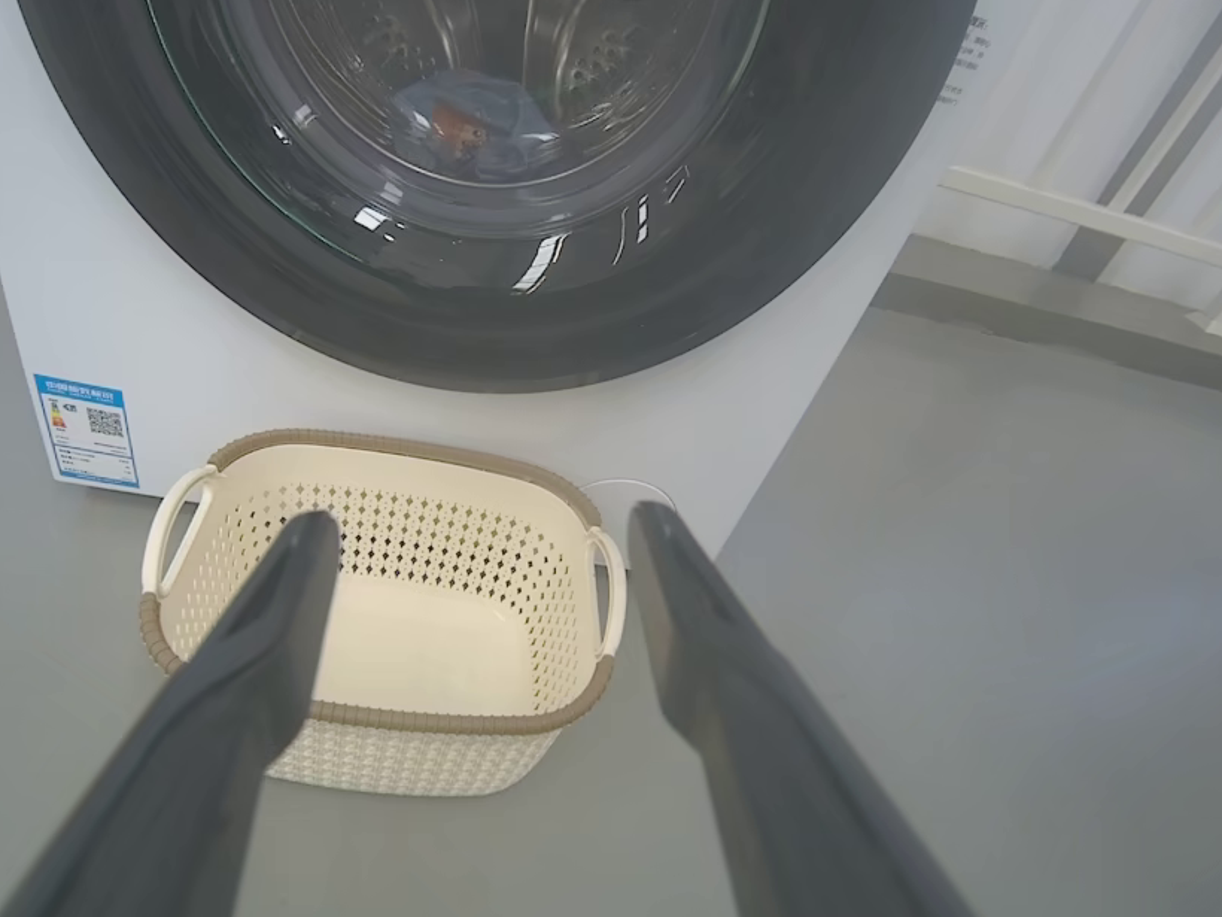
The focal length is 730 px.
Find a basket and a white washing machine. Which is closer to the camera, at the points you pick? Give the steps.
Basket: at (467, 659), depth ≈ 55.4 cm
White washing machine: at (461, 152), depth ≈ 43.8 cm
Comparison: 43.8 < 55.4
Closer to the camera: white washing machine
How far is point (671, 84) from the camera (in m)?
0.41
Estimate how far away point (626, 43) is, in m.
0.40
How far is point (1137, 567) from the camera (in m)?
0.83
